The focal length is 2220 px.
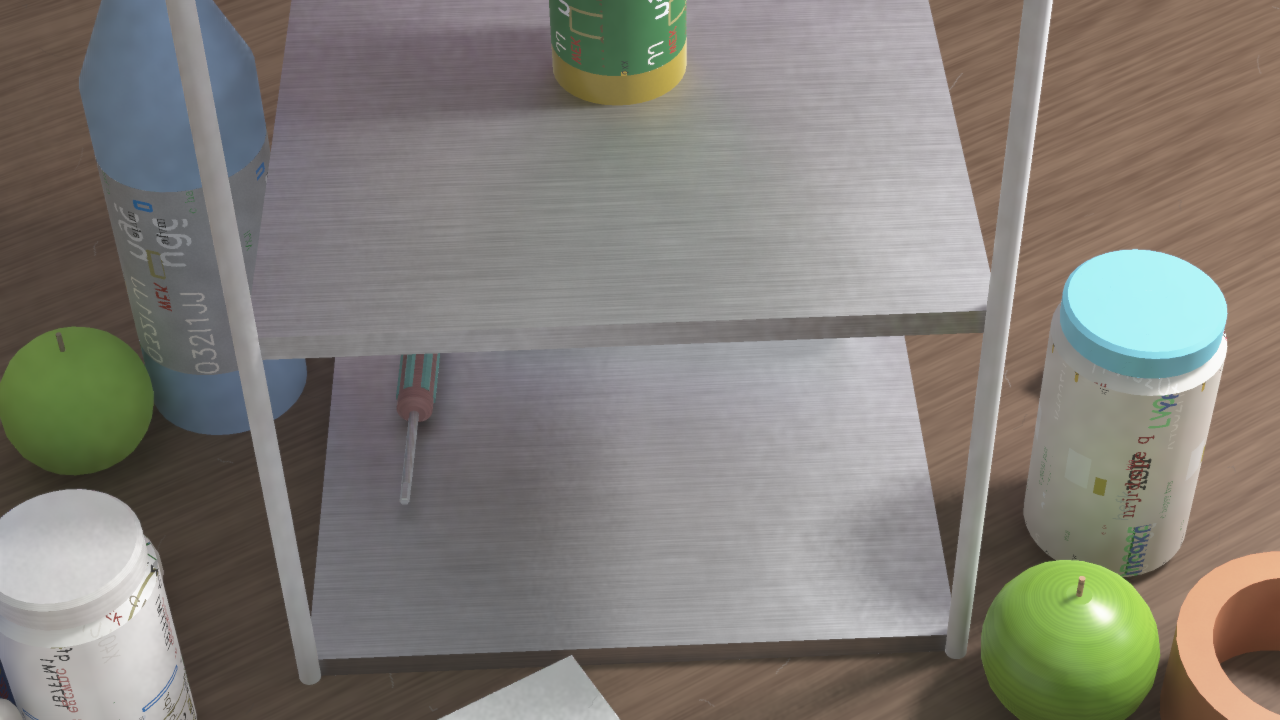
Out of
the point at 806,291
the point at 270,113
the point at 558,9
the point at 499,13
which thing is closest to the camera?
the point at 806,291

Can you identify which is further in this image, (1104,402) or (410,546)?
(410,546)

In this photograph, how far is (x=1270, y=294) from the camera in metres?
1.122

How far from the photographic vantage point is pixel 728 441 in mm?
1038

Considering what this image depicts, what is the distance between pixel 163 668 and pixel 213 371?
0.194 meters

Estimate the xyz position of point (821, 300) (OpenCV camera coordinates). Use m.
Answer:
(0.068, -0.022, 0.828)

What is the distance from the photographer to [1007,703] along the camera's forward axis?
908 mm

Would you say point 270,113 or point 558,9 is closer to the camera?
point 558,9

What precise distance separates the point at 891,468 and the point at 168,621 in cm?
34.0

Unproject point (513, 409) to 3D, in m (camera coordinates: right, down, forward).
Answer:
(-0.060, 0.024, 1.056)

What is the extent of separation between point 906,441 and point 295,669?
0.300m

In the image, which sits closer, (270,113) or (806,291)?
(806,291)

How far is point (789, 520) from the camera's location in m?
1.001

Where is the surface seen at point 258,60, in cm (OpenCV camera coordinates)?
(-22.1, -17.3, 128.3)

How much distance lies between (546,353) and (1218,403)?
325 mm

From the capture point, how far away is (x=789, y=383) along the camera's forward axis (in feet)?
3.496

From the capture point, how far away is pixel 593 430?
1045 millimetres

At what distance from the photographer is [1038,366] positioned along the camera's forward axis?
1087 mm

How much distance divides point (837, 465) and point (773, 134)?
19.1 cm

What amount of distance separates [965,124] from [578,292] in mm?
456

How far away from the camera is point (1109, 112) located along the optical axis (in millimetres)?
1233

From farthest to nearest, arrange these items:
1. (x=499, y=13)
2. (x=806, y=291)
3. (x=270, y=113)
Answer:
(x=270, y=113) > (x=499, y=13) > (x=806, y=291)

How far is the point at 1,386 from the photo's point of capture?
1.020 meters
